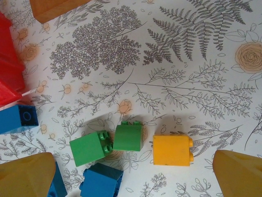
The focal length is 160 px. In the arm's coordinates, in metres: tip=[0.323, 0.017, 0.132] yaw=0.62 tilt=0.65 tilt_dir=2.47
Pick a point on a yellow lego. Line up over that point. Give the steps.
Yellow lego: pixel (172, 150)
Spot straight below the gripper: (151, 141)
Gap right in the picture ≈ 0.025 m
Gap up in the picture ≈ -0.006 m
Picture right, in the arm's axes = (cos(yaw), sin(yaw)) = (cos(0.62), sin(0.62)) = (0.814, 0.581)
Picture up, in the arm's axes = (-sin(yaw), cos(yaw)) = (-0.581, 0.814)
Move = gap right · picture right + gap up · picture up = 0.025 · (0.814, 0.581) + (-0.006) · (-0.581, 0.814) = (0.024, 0.010) m
Goal = tip + move = (0.323, 0.017) + (0.024, 0.010) = (0.347, 0.027) m
Length of the move = √(0.024² + 0.010²) = 0.026 m
Lined up to begin with (within 0.02 m)? 0.026 ≥ 0.02, so no
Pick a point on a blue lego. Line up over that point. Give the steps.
Blue lego: pixel (102, 180)
Spot straight below the gripper: (151, 141)
Gap right in the picture ≈ -0.053 m
Gap up in the picture ≈ -0.040 m
Picture right, in the arm's axes = (cos(yaw), sin(yaw)) = (cos(0.62), sin(0.62)) = (0.814, 0.581)
Picture up, in the arm's axes = (-sin(yaw), cos(yaw)) = (-0.581, 0.814)
Move = gap right · picture right + gap up · picture up = -0.053 · (0.814, 0.581) + (-0.040) · (-0.581, 0.814) = (-0.020, -0.063) m
Goal = tip + move = (0.323, 0.017) + (-0.020, -0.063) = (0.303, -0.046) m
Length of the move = √((-0.020)² + (-0.063)²) = 0.066 m
Lined up to begin with (within 0.02 m)? 0.066 ≥ 0.02, so no
